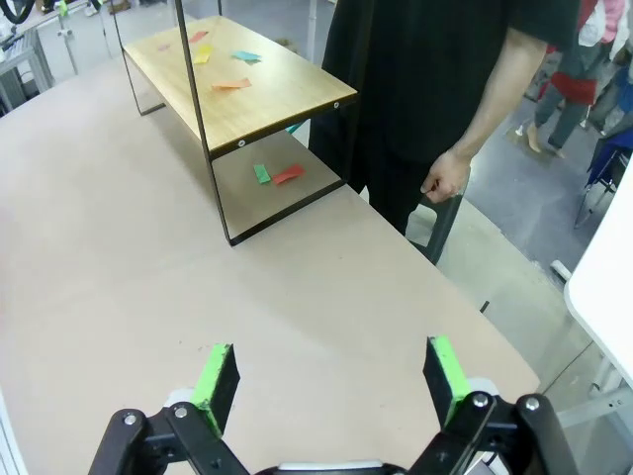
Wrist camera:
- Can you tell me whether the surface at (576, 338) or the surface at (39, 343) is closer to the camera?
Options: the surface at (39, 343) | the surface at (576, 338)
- the surface at (39, 343)
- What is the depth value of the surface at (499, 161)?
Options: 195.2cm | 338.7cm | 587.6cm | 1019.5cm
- 195.2cm
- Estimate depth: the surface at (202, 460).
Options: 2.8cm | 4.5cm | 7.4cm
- 7.4cm
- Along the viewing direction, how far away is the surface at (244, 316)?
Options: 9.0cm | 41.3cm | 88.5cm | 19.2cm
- 41.3cm
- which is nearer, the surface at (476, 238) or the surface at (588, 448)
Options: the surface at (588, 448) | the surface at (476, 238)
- the surface at (588, 448)
